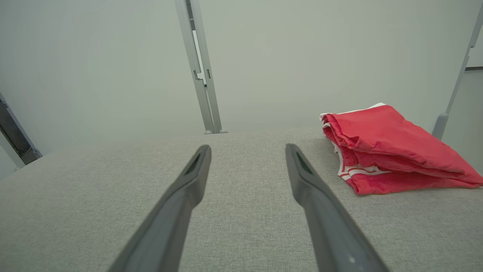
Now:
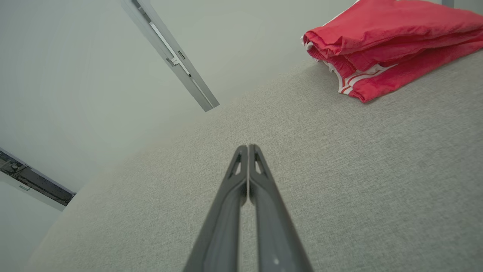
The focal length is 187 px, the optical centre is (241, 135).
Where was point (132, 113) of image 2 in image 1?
[136, 101]
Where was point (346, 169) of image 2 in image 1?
hidden
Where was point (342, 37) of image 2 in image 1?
[358, 138]
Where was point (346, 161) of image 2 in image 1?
hidden
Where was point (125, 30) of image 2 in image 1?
[168, 31]
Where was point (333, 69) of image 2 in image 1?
[337, 151]
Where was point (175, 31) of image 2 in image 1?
[211, 52]
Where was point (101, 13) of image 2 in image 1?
[155, 8]
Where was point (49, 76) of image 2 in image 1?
[76, 34]
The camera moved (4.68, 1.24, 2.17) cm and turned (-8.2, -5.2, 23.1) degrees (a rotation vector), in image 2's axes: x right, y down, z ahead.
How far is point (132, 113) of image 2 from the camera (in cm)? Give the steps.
Match in image 1: (136, 101)
Lens distortion: small
Corrected for the turn = (136, 101) rotated by (8.2, 5.2, -23.1) degrees = (145, 116)
Parallax in x = 145 - 132 = 13 px
Pixels from centre = 145 - 241 = -96 px
Depth = (focal length * move right - pixels from centre * move ahead) / parallax = (187 * 4.68 - (-96) * 2.17) / 13 = (875.16 - (-208.32)) / 13 = 1083.48 / 13 = 83.3 cm
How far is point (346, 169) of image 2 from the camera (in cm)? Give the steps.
Match in image 1: hidden, so can't triangulate
Depth by eye ~ 18.5 cm
